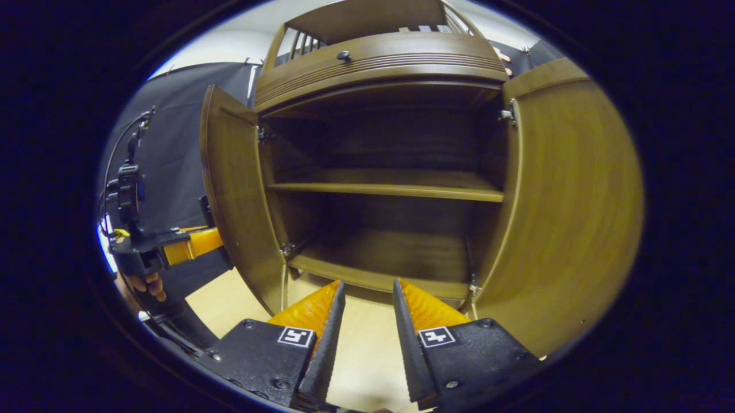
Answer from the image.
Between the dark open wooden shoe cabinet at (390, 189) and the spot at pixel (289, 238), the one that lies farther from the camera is the spot at pixel (289, 238).
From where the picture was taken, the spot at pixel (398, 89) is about 10.4 in away.
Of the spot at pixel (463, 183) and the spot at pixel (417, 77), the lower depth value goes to the spot at pixel (417, 77).
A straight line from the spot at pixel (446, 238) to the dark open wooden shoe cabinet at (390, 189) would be 16.9 in long.
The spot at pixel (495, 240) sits 10.7 in from the camera.
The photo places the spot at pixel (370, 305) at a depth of 18.3 in.
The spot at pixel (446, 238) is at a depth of 24.7 in.
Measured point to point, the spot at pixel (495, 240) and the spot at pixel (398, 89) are 14.0 in apart.
